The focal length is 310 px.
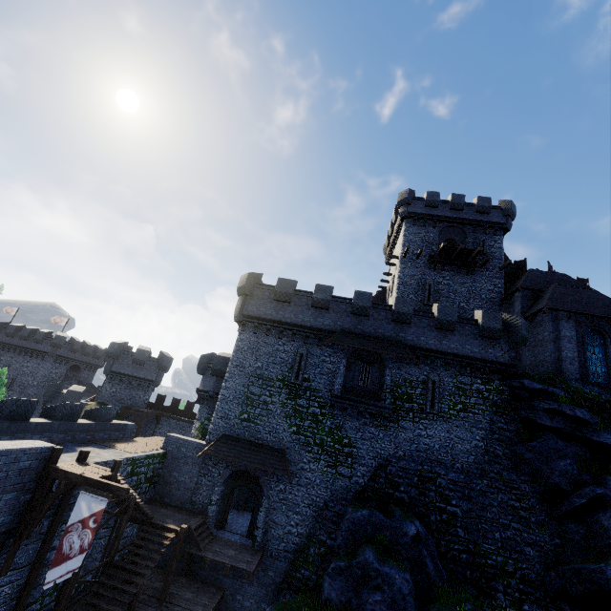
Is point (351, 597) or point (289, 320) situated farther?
point (289, 320)

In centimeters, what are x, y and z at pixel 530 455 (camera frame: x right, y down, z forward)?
(1357, 907, 1844)

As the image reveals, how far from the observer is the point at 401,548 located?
1562cm

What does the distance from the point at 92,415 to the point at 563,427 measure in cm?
2881

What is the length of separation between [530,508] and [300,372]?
15528 millimetres

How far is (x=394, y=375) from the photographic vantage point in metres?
21.4

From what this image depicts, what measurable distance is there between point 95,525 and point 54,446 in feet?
11.3

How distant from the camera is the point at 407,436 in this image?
19.9 meters

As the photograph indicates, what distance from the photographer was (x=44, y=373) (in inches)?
1737

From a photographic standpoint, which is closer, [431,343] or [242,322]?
[431,343]

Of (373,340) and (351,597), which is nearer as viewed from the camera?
(351,597)

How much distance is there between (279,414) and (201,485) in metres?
6.55

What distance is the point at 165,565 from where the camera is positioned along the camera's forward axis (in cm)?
1831

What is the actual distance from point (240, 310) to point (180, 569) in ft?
53.7

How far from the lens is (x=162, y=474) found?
20172 mm

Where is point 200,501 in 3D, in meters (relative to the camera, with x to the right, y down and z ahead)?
(-6.73, 12.52, 19.50)

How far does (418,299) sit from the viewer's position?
29.1 meters

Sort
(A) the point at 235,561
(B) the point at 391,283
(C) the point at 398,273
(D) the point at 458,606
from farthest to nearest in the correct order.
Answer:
(B) the point at 391,283 → (C) the point at 398,273 → (A) the point at 235,561 → (D) the point at 458,606

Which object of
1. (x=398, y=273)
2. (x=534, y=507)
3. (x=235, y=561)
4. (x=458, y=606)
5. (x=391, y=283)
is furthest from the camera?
(x=391, y=283)

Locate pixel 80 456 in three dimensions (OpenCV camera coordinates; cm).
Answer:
(-979, 659, 1330)

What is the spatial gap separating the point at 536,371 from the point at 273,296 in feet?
65.7

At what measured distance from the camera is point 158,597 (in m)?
15.6

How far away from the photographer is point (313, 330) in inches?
896
